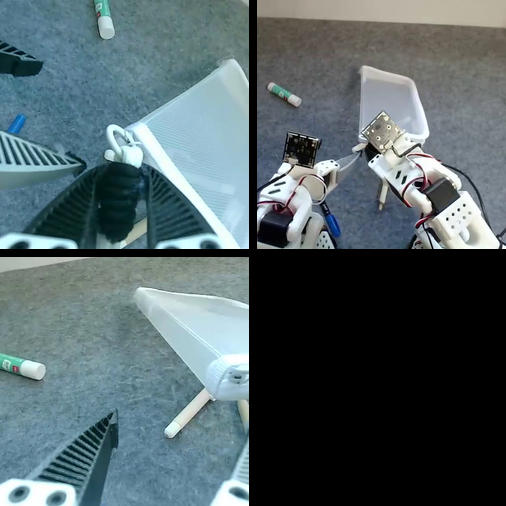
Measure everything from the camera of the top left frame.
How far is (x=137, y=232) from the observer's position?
21.1cm

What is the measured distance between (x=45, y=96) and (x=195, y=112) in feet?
0.58

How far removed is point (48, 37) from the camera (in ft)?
1.01

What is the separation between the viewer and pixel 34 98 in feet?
0.87

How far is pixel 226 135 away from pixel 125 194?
21.4 cm

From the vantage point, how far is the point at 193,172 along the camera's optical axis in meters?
0.25

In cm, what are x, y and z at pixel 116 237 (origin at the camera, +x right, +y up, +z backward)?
(-0.3, -4.9, -10.1)

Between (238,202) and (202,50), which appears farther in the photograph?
(202,50)

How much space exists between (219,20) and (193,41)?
0.250 feet

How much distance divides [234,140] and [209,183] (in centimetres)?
6.8

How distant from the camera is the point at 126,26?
0.34 meters

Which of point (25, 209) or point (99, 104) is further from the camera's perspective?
point (99, 104)

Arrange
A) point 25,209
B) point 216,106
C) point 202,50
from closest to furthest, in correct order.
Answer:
point 25,209 → point 216,106 → point 202,50

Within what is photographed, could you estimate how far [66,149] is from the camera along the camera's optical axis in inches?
9.64

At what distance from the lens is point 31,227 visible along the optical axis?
8.1 cm

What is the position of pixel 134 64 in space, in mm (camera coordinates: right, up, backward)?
(13, 79, -308)

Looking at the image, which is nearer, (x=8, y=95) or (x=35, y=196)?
(x=35, y=196)

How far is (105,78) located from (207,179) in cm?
16.8

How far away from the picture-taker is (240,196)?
247 mm

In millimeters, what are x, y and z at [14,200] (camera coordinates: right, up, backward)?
(-99, -69, -217)

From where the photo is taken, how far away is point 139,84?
0.966ft

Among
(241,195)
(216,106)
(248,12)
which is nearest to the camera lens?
(241,195)

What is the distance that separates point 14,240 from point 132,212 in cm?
4.8
